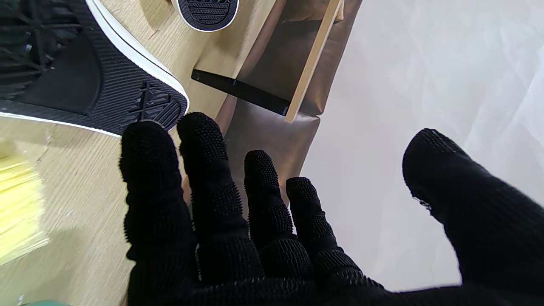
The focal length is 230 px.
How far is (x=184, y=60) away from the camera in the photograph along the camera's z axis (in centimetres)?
31.5

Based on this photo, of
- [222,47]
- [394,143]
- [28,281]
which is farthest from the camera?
[394,143]

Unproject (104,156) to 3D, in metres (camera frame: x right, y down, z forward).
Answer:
(-0.180, 0.005, 0.241)

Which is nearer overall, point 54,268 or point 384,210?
point 54,268

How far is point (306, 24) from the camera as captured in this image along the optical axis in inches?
22.92

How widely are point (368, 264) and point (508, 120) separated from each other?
0.47 m

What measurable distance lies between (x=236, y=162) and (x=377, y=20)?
1.669 feet

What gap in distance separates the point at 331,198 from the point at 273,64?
336 millimetres

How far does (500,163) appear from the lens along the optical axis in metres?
0.51

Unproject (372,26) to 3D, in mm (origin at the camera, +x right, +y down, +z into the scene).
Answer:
(241, -316, 590)

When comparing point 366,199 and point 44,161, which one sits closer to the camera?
point 44,161

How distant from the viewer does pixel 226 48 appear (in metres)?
0.43

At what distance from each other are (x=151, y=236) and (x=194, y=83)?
0.33 meters

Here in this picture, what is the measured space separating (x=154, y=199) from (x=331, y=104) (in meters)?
0.51

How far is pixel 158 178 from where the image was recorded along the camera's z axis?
0.255 ft

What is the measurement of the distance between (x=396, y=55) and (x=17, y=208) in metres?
0.69

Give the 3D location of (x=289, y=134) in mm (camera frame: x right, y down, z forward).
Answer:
(26, -36, 521)

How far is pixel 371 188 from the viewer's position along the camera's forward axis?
1.644 ft

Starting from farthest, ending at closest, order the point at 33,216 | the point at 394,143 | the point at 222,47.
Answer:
1. the point at 394,143
2. the point at 222,47
3. the point at 33,216

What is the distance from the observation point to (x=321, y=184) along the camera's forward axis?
1.652ft

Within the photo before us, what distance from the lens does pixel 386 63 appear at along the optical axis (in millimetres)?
566

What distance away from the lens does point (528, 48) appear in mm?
574

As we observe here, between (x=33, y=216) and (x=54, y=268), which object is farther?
(x=54, y=268)
